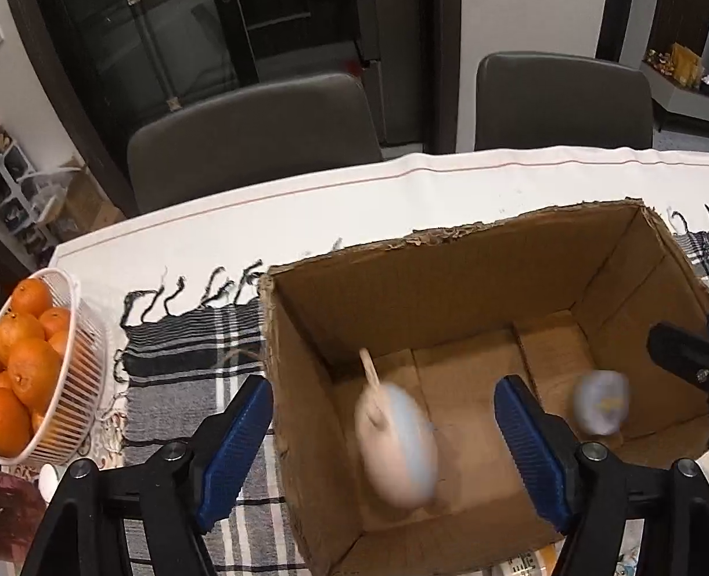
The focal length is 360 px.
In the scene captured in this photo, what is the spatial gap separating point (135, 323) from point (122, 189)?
142.7 centimetres

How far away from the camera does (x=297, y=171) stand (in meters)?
0.468

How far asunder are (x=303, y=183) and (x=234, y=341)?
227 millimetres

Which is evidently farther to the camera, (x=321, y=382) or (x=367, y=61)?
(x=367, y=61)

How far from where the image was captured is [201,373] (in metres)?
0.317

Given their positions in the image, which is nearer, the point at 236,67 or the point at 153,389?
the point at 153,389

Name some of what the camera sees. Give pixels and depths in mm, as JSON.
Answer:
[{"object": "round labelled tin", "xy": [601, 404], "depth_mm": 206}, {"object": "small orange-capped bottle", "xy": [527, 569], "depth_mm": 158}, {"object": "open cardboard box", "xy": [446, 241], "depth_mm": 174}]

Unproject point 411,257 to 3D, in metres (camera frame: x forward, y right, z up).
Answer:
(0.180, 0.029, 0.016)

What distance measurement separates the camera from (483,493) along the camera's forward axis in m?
0.222

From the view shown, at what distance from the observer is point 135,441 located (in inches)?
11.13

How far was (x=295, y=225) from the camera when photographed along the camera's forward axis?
1.337 feet

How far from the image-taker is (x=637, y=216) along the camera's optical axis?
6.70 inches

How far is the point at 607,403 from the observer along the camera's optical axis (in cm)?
20.3

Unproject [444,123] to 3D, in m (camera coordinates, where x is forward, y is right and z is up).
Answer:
(1.267, 0.344, 0.649)

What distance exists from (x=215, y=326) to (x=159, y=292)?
0.103 meters

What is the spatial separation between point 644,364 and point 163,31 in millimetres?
1518

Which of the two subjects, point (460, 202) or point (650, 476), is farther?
point (460, 202)

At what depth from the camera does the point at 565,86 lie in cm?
42.4
